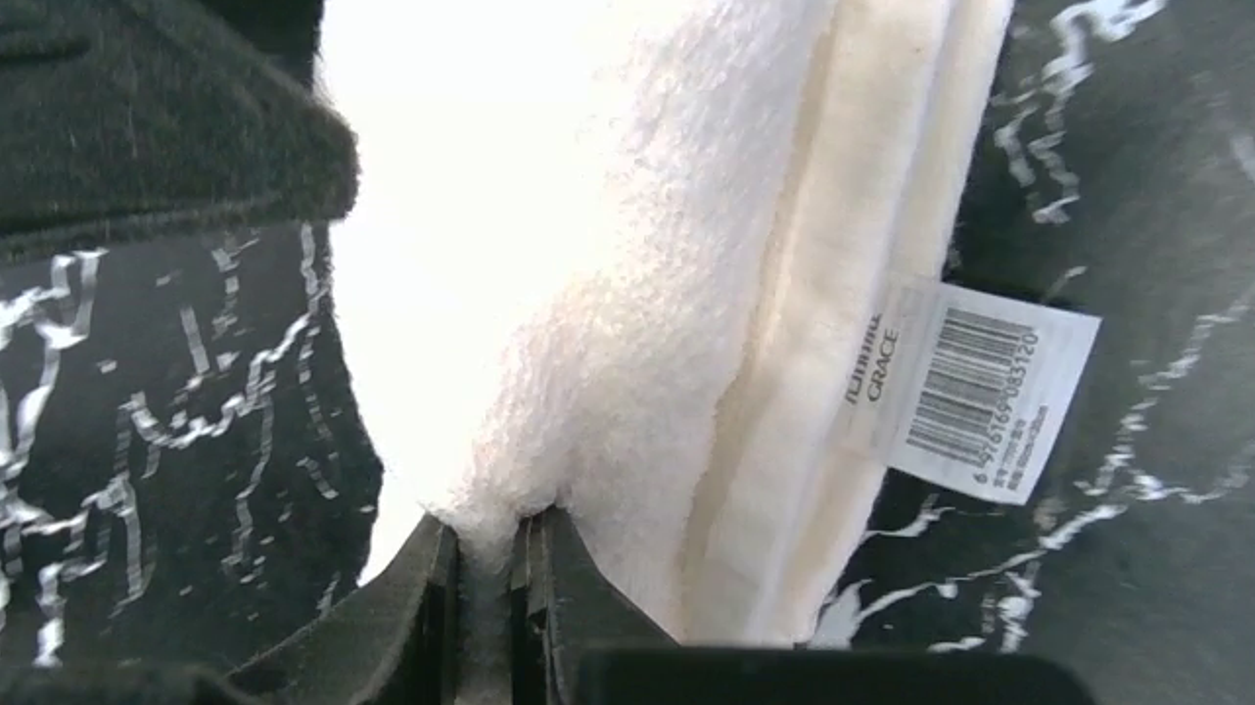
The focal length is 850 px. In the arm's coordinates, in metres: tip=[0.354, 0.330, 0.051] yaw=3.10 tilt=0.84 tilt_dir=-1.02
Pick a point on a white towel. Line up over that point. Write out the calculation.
White towel: at (664, 122)
Going straight down, the gripper lands at: (583, 477)
Offset right in the picture ≈ 0.034 m
Offset up in the picture ≈ 0.063 m
Picture right, in the arm's axes = (cos(yaw), sin(yaw)) = (cos(3.10), sin(3.10)) = (-0.999, 0.042)
Picture up, in the arm's axes = (-sin(yaw), cos(yaw)) = (-0.042, -0.999)
Move = offset right * picture right + offset up * picture up = 0.034 * (-0.999, 0.042) + 0.063 * (-0.042, -0.999) = (-0.037, -0.062) m
Target = tip + move = (0.354, 0.330) + (-0.037, -0.062) = (0.317, 0.268) m
Length of the move = sqrt((-0.037)^2 + (-0.062)^2) = 0.072 m
Lined up before moving (within 0.02 m)? 0.072 >= 0.02, so no
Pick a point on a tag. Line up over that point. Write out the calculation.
Tag: at (970, 365)
Going straight down, the gripper lands at: (583, 477)
Offset right in the picture ≈ 0.070 m
Offset up in the picture ≈ 0.029 m
Picture right, in the arm's axes = (cos(yaw), sin(yaw)) = (cos(3.10), sin(3.10)) = (-0.999, 0.042)
Picture up, in the arm's axes = (-sin(yaw), cos(yaw)) = (-0.042, -0.999)
Move = offset right * picture right + offset up * picture up = 0.070 * (-0.999, 0.042) + 0.029 * (-0.042, -0.999) = (-0.071, -0.026) m
Target = tip + move = (0.354, 0.330) + (-0.071, -0.026) = (0.283, 0.304) m
Length of the move = sqrt((-0.071)^2 + (-0.026)^2) = 0.076 m
Lined up before moving (within 0.02 m)? 0.076 >= 0.02, so no
